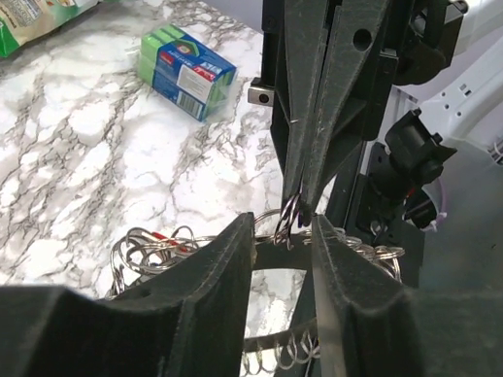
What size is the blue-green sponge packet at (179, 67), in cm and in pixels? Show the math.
True span ≈ 13.7 cm
Opposite edges: (142, 41), (226, 100)
Span in the image = √((226 - 142)² + (100 - 41)²) = 103 px
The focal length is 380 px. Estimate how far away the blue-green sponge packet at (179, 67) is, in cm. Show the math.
Depth = focal length × true span / span in the image = 380 × 13.7 / 103 = 50.5 cm
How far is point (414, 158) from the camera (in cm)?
51.0
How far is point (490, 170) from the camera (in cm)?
78.6
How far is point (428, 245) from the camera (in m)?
0.586
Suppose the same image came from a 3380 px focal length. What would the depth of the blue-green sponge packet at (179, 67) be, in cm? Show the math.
Depth = focal length × true span / span in the image = 3380 × 13.7 / 103 = 449.6 cm
